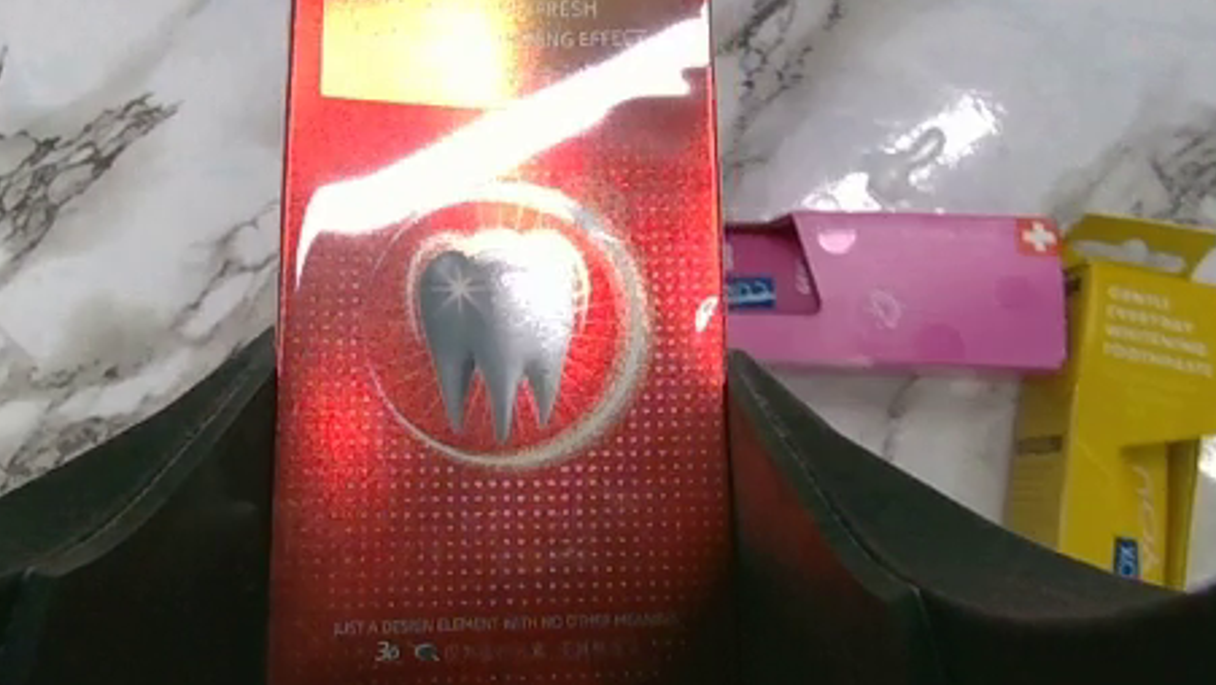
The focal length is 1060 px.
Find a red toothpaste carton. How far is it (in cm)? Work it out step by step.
Position in the image: (502, 492)
Edge pixels: (287, 165), (713, 153)
Apparent span = √((713 − 287)² + (165 − 153)²) = 426 px
Actual span ≈ 5.2 cm
Depth = focal length × actual span ÷ apparent span = 1060 × 5.2 ÷ 426 = 12.9 cm
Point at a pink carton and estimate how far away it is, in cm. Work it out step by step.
Position in the image: (834, 289)
Edge pixels: (896, 214), (896, 370)
Apparent span = 370 − 214 = 156 px
Actual span ≈ 3.7 cm
Depth = focal length × actual span ÷ apparent span = 1060 × 3.7 ÷ 156 = 25.1 cm
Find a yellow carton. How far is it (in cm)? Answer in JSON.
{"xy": [1109, 430], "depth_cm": 23.4}
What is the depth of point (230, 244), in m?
0.30
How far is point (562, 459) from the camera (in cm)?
12.1
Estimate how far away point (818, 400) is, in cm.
27.5
